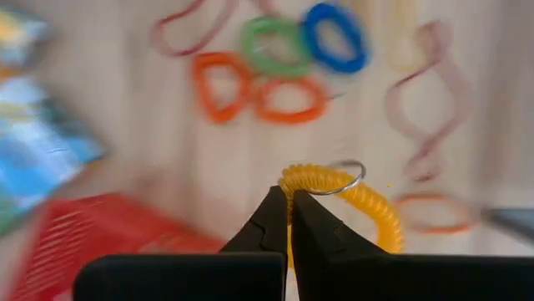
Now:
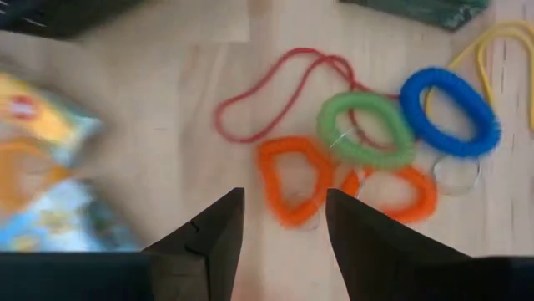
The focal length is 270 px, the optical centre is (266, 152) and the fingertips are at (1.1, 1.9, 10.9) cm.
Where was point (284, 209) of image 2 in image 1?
[212, 110]
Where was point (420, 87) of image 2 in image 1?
[317, 16]
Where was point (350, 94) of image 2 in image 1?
[266, 19]
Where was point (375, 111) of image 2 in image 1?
[285, 33]
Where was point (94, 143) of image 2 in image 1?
[44, 48]
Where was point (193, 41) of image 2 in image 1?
out of view
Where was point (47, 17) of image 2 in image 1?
out of view
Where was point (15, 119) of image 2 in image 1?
out of view
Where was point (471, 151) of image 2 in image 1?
[350, 67]
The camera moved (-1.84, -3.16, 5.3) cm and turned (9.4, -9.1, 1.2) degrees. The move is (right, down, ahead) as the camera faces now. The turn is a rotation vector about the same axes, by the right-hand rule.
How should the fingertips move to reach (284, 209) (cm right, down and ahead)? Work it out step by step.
In image 1: (212, 110)
Lens distortion: small
Without the rotation = (212, 110) rotated by (-9.4, 9.1, -1.2) degrees = (256, 156)
Disparity in y = 156 - 209 = -53 px
Pixels from centre = 156 - 152 = 4 px
Depth = (focal length × move down - pixels from centre × move ahead) / disparity = (270 × (-3.16) - 4 × 5.3) / (-53) = (-853.2 - 21.2) / (-53) = -874.4 / (-53) = 16.5 cm
Right of the camera = (x - centre x) × depth / focal length = (284 - 266) × 16.5 / 270 = 1.1 cm
Down from the camera = (y - centre y) × depth / focal length = (209 - 152) × 16.5 / 270 = 3.5 cm
From the fingertips = (right, down, depth) - fingertips = (1.1, 3.5, 16.5) - (1.1, 1.9, 10.9) = (0.0, 1.6, 5.6) cm
Is that point where the fingertips would close? no
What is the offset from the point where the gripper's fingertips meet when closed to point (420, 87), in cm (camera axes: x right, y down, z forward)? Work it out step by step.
In image 1: (317, 16)
Lens distortion: small
Without the rotation = (317, 16) rotated by (-9.4, 9.1, -1.2) degrees = (356, 62)
Disparity in x = 356 - 420 = -64 px
Pixels from centre = 356 - 266 = 90 px
Depth = (focal length × move right - pixels from centre × move ahead) / disparity = (270 × (-1.84) - 90 × 5.3) / (-64) = (-496.8 - 477) / (-64) = -973.8 / (-64) = 15.2 cm
Right of the camera = (x - centre x) × depth / focal length = (420 - 266) × 15.2 / 270 = 8.7 cm
Down from the camera = (y - centre y) × depth / focal length = (87 - 152) × 15.2 / 270 = -3.7 cm
From the fingertips = (right, down, depth) - fingertips = (8.7, -3.7, 15.2) - (1.1, 1.9, 10.9) = (7.6, -5.6, 4.3) cm
Is that point where the fingertips would close? no
